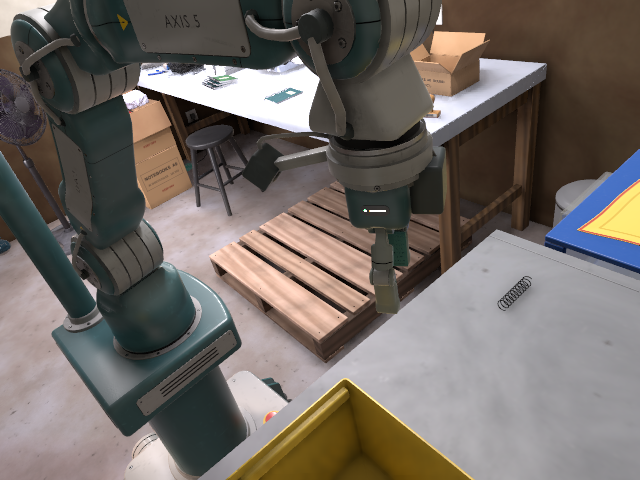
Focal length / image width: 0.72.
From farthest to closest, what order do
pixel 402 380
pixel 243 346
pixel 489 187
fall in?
pixel 489 187, pixel 243 346, pixel 402 380

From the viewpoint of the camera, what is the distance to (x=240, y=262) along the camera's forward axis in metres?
2.204

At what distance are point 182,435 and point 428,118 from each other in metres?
1.230

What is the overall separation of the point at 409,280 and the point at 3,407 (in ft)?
5.778

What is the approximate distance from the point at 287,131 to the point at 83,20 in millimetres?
3253

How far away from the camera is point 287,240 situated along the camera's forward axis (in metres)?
2.280

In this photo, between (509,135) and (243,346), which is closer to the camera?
(243,346)

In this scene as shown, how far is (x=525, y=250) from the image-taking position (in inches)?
29.40

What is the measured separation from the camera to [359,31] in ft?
0.750

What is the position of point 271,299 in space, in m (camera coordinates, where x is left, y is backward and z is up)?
(0.203, -1.946, -0.249)

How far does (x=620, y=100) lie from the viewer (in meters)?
1.692

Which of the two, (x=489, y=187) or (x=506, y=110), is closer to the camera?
(x=506, y=110)

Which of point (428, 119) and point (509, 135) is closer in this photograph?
point (428, 119)

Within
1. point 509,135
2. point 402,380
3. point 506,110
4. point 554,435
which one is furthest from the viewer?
point 509,135

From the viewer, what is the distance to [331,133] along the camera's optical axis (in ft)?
0.943

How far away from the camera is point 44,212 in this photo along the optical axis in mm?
3201

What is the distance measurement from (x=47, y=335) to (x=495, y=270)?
2.237 meters

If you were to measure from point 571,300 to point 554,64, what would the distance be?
1.498 meters

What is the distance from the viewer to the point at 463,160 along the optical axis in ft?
7.839

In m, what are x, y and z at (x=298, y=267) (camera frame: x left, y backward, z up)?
(0.097, -2.088, -0.124)

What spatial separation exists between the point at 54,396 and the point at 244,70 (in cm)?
186.2

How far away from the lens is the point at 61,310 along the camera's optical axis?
7.831ft

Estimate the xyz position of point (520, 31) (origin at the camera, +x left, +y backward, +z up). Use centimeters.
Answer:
(-79.4, -184.1, 82.5)
